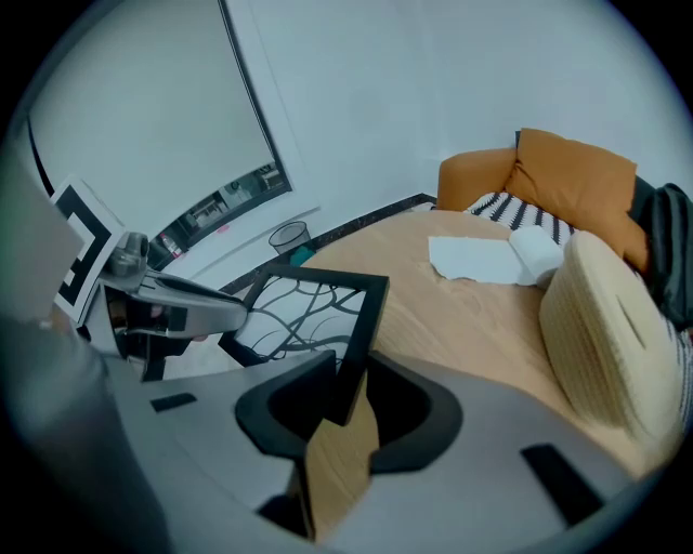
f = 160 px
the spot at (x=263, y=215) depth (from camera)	862mm
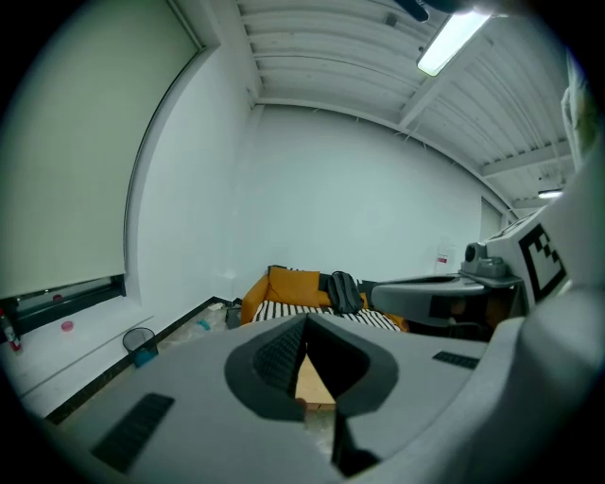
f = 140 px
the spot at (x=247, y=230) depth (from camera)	1618mm
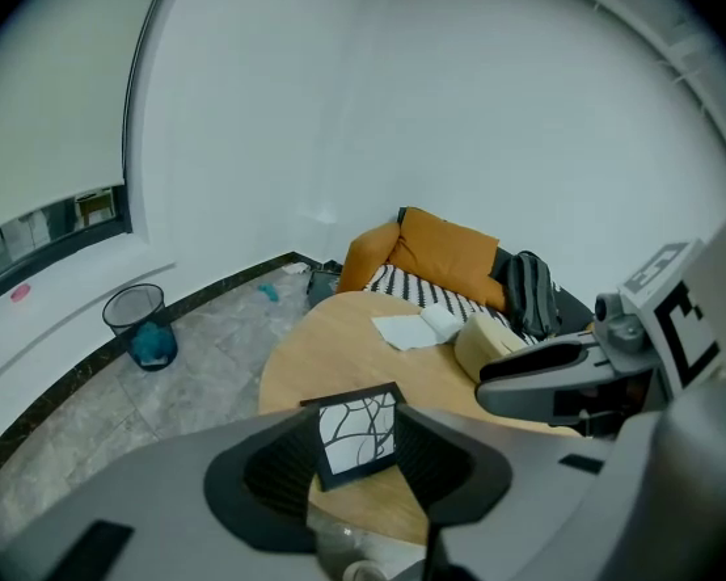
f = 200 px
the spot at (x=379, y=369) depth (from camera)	320mm
